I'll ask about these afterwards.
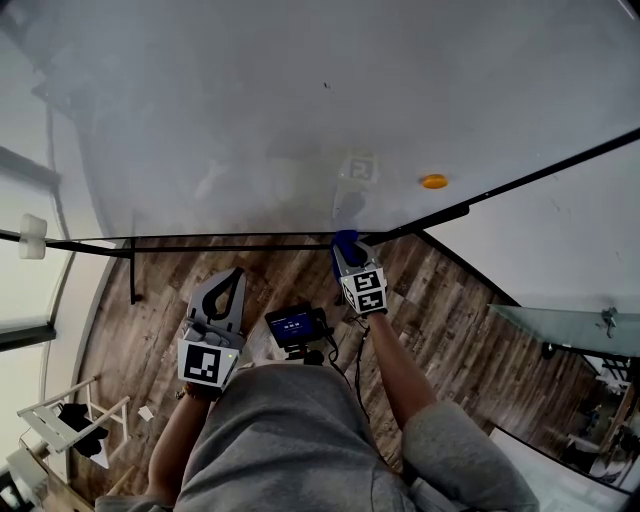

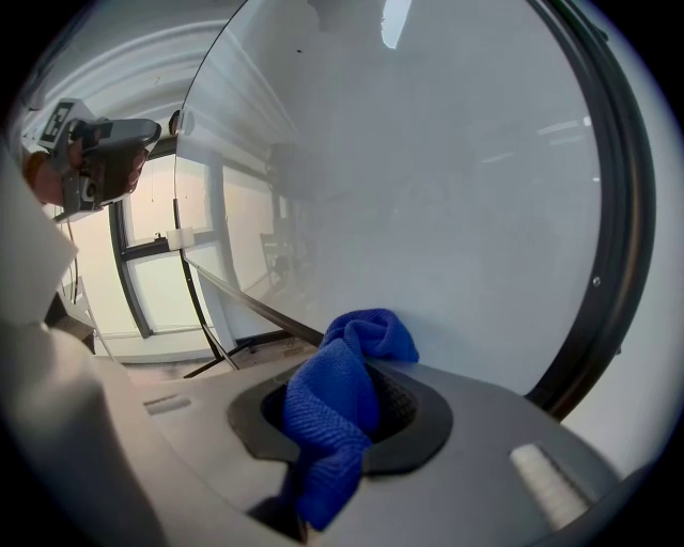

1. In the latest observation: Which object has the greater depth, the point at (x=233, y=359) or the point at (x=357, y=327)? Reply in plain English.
Looks like the point at (x=233, y=359).
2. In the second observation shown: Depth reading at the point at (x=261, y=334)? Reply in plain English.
About 122.3 cm from the camera.
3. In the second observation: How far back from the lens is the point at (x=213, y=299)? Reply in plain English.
Close to 99.1 cm.
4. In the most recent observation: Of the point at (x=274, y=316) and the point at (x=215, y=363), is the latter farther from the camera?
yes
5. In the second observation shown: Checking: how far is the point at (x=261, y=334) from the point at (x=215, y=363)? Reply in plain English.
It's about 42.8 cm.
